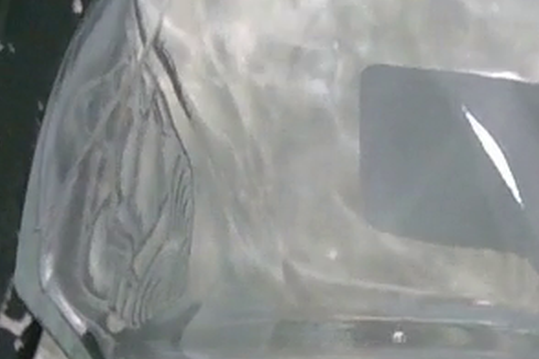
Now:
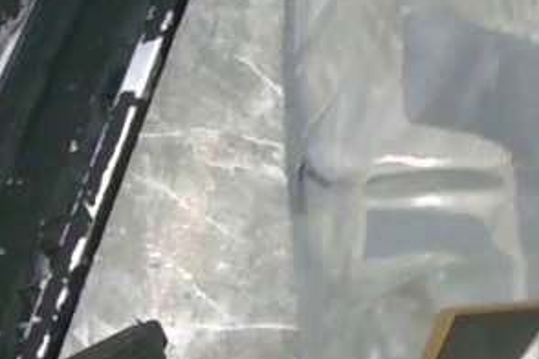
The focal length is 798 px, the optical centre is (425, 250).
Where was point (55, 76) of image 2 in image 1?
out of view
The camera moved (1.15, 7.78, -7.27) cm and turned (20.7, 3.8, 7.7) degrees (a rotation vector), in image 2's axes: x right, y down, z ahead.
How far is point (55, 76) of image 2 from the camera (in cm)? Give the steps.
In image 1: out of view, so can't triangulate
Depth ≈ 35.4 cm
